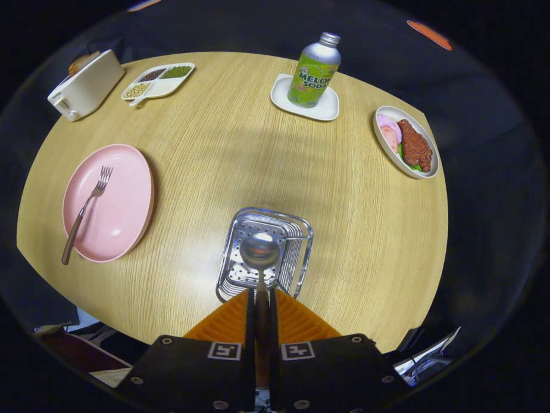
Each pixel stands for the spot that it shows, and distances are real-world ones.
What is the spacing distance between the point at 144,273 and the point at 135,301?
0.06 metres

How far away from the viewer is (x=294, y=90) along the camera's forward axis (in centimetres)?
28.9

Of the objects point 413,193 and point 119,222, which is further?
point 413,193

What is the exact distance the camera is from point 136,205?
233mm

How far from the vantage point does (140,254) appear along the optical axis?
22.5 centimetres

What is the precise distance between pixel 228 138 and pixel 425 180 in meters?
0.42

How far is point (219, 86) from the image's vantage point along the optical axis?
31.3 centimetres

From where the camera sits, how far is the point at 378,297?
26.1cm

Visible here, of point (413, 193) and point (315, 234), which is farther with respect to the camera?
point (413, 193)

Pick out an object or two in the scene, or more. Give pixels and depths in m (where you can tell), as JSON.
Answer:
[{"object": "spoon", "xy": [259, 251]}, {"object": "table", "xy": [234, 146], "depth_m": 0.287}]

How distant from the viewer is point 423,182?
1.092 ft

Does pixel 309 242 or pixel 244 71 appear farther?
pixel 244 71

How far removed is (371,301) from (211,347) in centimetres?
29.5

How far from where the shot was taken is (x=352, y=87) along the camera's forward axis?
0.38 m

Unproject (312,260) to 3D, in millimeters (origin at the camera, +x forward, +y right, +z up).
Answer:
(259, 53, -86)

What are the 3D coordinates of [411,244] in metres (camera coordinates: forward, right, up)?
(0.293, 0.257, -0.076)

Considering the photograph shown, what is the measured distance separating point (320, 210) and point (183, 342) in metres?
0.25

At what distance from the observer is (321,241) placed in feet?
0.88
